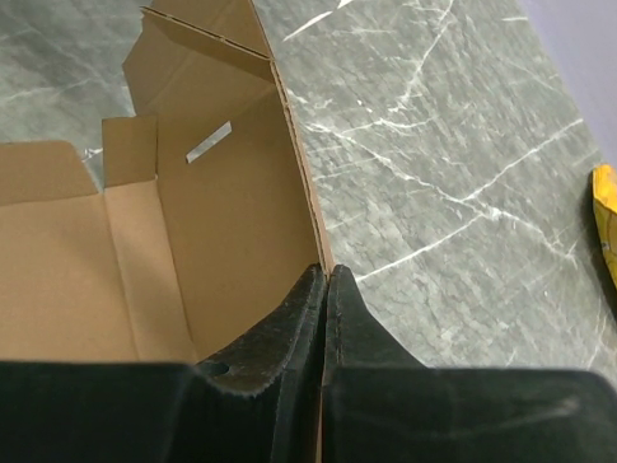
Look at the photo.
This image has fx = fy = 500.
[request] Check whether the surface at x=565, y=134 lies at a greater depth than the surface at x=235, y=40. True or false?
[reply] True
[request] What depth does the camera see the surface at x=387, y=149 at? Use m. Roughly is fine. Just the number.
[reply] 0.39
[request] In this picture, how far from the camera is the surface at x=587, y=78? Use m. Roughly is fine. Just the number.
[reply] 0.60
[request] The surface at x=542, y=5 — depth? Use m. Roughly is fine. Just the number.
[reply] 0.58
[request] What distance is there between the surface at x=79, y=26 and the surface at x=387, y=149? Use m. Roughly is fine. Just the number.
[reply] 0.22
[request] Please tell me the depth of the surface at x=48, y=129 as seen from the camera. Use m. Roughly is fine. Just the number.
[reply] 0.25
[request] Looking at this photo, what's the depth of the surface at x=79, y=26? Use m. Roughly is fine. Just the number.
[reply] 0.27
